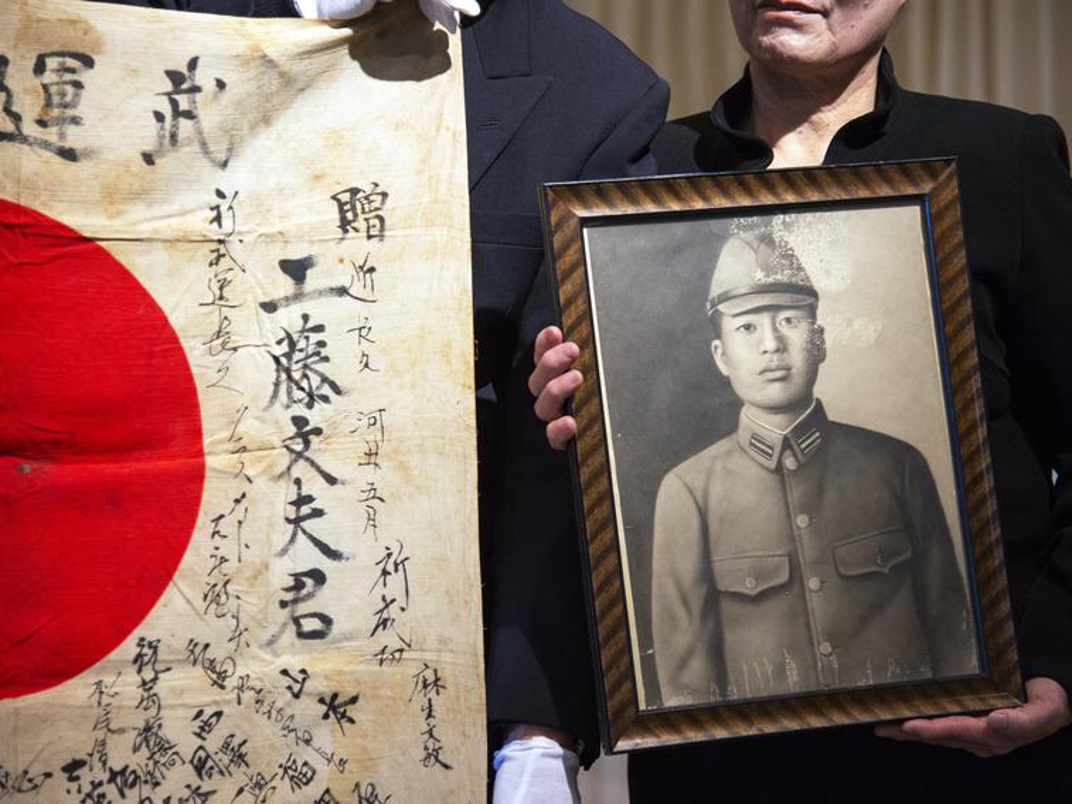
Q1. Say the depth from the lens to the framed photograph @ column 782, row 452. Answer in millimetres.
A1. approx. 1531 millimetres

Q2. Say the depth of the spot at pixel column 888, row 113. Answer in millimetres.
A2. approx. 1707 millimetres

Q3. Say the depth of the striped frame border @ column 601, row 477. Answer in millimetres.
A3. approx. 1505 millimetres

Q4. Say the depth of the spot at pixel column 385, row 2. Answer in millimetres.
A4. approx. 1584 millimetres

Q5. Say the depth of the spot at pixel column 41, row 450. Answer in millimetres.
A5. approx. 1518 millimetres

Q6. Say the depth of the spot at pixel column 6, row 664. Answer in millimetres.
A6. approx. 1489 millimetres

